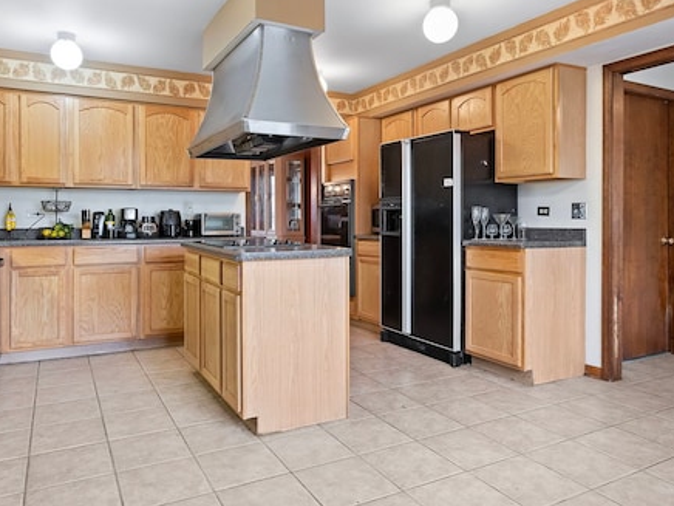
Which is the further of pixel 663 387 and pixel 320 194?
pixel 320 194

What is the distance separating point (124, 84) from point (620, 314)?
4.20 meters

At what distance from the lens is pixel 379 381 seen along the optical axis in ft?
11.3

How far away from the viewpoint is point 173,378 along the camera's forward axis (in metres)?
3.38

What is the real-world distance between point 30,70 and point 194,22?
1585mm

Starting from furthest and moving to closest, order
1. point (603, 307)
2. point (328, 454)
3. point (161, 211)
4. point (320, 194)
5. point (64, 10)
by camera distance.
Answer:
point (320, 194)
point (161, 211)
point (603, 307)
point (64, 10)
point (328, 454)

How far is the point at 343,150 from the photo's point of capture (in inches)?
204

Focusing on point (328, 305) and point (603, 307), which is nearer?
point (328, 305)

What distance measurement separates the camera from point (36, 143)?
12.5 ft

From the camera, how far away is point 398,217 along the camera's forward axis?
4.34m

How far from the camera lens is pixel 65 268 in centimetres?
374

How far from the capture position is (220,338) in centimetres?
277

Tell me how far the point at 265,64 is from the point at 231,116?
0.35m

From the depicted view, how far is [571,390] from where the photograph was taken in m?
3.39

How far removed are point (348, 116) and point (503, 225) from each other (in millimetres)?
2008

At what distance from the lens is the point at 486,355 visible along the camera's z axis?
370 centimetres

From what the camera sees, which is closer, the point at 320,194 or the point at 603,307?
the point at 603,307

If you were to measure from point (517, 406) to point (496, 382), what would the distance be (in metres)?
0.44

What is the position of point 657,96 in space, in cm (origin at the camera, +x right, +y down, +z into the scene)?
(247, -122, 409)

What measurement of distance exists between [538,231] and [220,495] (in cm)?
300

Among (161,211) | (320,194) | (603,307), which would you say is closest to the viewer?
(603,307)

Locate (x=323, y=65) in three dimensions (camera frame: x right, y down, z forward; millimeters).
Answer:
(-121, -1610, 4223)

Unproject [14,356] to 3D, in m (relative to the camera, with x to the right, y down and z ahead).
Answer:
(-2.44, 0.78, 3.63)
